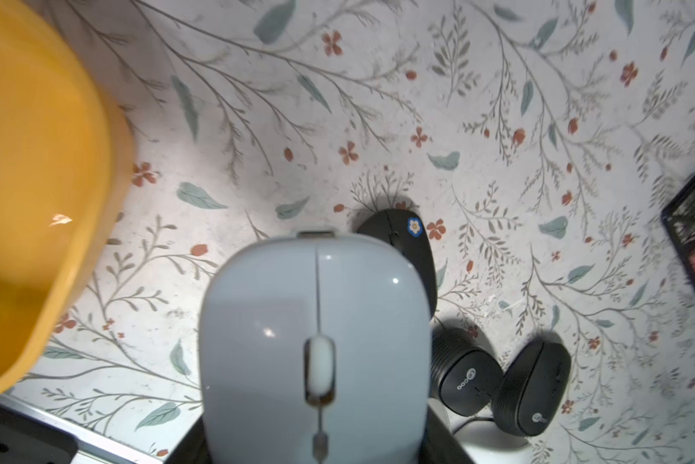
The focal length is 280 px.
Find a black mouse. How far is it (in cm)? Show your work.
Pixel: (529, 395)
Opposite edges: (512, 434), (553, 341)
Size in pixels = √((553 - 512)² + (434 - 341)²) = 102 px
Real size ≈ 9.4 cm
Depth = focal length × real size / size in pixels = 280 × 9.4 / 102 = 25.8 cm
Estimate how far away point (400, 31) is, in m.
0.188
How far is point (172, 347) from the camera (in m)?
0.206
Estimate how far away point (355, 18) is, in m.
0.180
